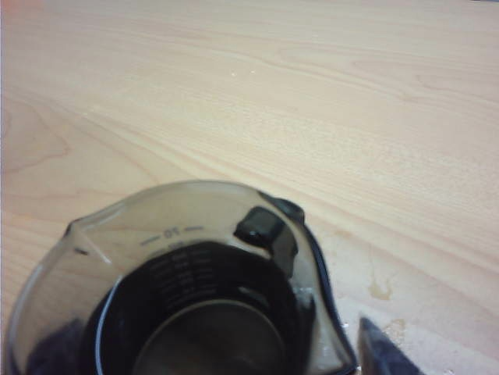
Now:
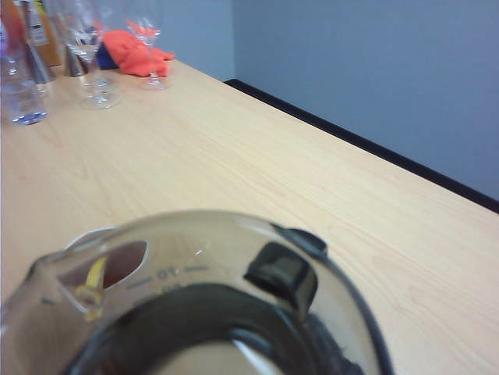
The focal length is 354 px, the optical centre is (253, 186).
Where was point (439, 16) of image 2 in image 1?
out of view
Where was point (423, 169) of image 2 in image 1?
hidden
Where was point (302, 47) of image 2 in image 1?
out of view
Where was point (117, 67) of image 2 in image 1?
out of view
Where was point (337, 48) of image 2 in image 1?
out of view
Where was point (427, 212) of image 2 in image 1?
[403, 14]
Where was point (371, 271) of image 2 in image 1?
[354, 75]
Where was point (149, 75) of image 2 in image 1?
out of view
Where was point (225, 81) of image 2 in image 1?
hidden
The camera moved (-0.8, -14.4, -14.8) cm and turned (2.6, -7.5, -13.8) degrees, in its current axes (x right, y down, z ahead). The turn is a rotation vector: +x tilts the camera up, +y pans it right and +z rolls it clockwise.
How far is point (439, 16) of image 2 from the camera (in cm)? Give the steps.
Same point in image 1: out of view, so can't triangulate
Depth ~ 131.8 cm
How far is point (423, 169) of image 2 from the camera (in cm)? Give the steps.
Same point in image 1: hidden, so can't triangulate
Depth ~ 165.3 cm
